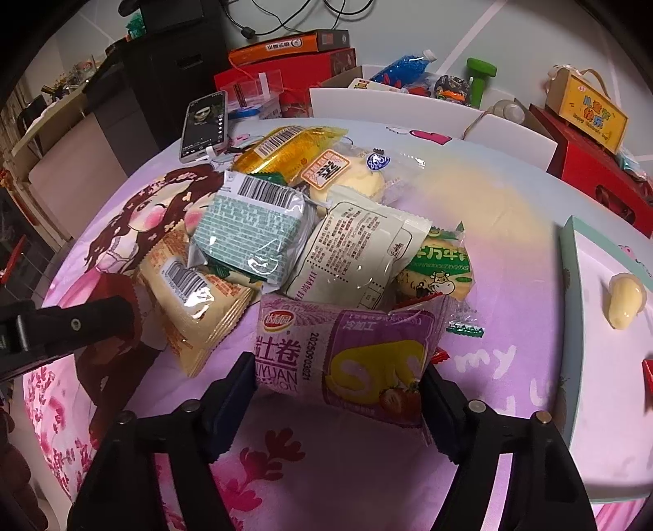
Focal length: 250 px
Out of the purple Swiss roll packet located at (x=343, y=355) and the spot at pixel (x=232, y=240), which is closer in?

purple Swiss roll packet located at (x=343, y=355)

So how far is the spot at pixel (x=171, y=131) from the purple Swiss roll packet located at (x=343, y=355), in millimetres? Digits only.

631

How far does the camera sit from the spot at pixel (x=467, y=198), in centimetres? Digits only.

19.3

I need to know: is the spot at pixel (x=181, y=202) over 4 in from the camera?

yes

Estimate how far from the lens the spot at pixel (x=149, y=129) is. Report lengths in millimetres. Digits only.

363

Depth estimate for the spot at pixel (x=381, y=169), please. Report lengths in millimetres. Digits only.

160

